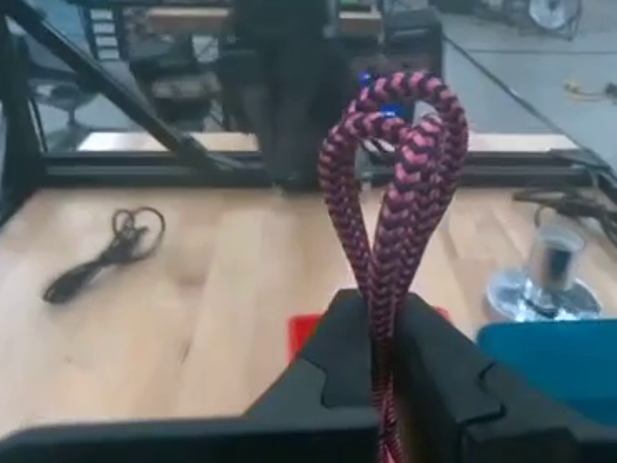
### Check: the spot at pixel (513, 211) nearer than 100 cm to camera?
Yes

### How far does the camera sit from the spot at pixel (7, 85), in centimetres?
Maybe 61.4 cm.

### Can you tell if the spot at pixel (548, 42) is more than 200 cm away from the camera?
Yes

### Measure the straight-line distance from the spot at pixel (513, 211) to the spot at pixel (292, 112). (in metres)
My estimate is 0.415 m.

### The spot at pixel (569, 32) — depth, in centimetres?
It's roughly 485.0 cm from the lens.

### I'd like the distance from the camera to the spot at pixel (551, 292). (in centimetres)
About 43.7 cm.

